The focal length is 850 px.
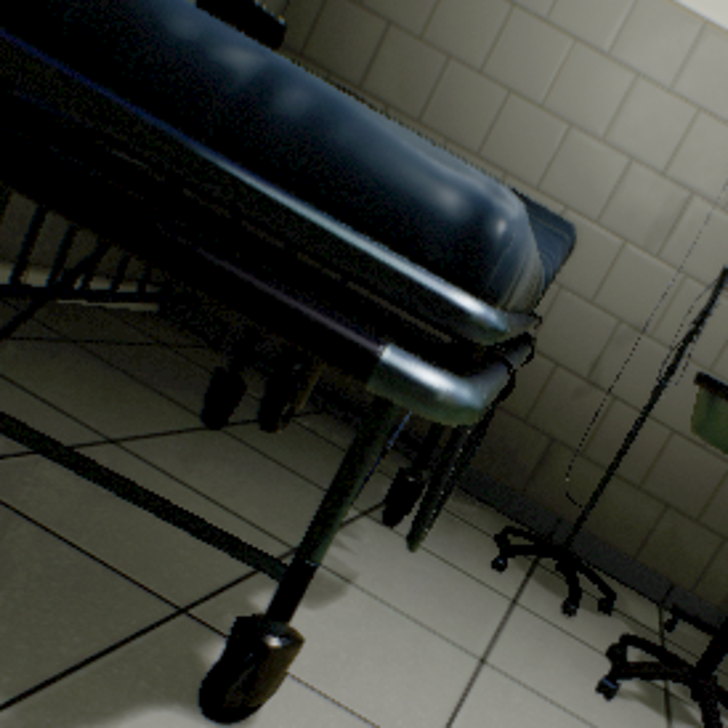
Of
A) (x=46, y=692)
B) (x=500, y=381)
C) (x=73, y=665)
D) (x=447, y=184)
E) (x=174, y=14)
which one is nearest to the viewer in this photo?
(x=447, y=184)

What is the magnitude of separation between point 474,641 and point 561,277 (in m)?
1.64

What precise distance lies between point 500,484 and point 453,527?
0.54m

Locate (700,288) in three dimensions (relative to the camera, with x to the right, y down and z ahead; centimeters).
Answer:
(121, -27, 300)

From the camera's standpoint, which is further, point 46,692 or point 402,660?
point 402,660

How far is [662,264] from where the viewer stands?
120 inches

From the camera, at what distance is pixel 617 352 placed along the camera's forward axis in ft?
10.1

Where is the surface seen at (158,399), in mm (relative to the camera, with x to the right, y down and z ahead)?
(-562, 126, 2575)

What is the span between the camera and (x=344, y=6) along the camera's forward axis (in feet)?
11.2

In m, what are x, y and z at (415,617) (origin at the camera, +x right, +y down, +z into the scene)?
(0.12, 0.59, 1.90)

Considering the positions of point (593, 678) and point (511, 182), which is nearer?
point (593, 678)

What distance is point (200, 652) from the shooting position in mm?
1395

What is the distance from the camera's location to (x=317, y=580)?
6.11 ft

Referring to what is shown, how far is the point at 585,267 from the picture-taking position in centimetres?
313

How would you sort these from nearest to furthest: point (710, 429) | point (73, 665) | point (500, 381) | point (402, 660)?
point (500, 381)
point (73, 665)
point (402, 660)
point (710, 429)

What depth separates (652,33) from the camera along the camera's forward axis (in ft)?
10.1

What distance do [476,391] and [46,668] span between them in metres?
0.78

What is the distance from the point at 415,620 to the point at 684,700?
35.4 inches

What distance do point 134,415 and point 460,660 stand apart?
1.09 metres

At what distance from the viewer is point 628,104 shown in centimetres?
309

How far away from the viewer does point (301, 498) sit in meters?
2.33

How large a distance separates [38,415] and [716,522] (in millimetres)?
2254

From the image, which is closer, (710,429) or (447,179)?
(447,179)
